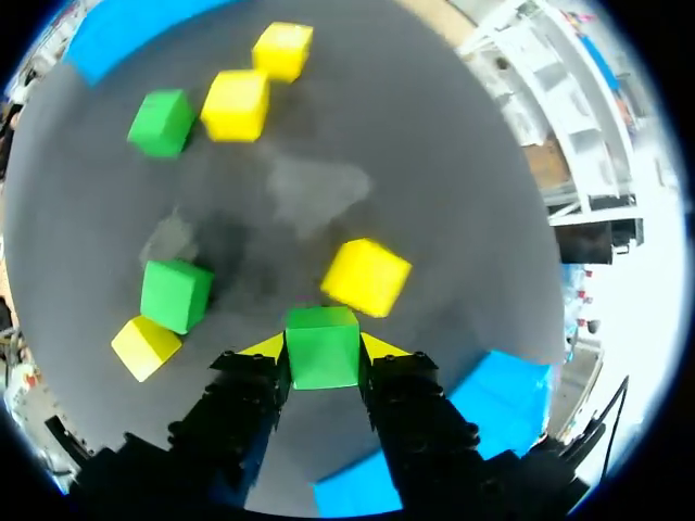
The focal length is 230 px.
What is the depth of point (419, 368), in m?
0.066
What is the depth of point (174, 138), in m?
0.099
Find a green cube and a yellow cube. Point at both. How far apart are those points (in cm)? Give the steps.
Green cube: pixel (321, 335), depth ≈ 8.3 cm
Yellow cube: pixel (365, 279), depth ≈ 10.3 cm
Difference across the image ≈ 2.7 cm
Depth difference = 10.3 − 8.3 = 2.0 cm
Total distance = √(difference across the image² + depth difference²) = √(2.7² + 2.0²) = 3.4 cm
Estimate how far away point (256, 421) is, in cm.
4.7
